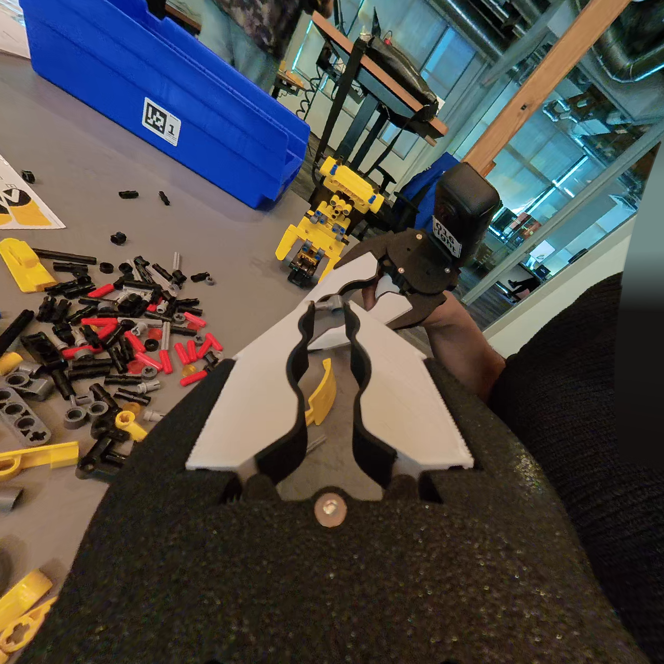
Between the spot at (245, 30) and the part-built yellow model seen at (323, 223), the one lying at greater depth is the spot at (245, 30).
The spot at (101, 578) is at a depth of 4.6cm.
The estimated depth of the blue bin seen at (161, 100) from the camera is 31.0cm.
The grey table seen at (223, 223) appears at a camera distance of 31.6cm.
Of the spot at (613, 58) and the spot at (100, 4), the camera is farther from the spot at (613, 58).
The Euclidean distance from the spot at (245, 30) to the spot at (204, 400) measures 214.1cm.
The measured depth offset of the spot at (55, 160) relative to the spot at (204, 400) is 15.4cm.
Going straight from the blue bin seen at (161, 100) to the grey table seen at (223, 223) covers 14.9cm.
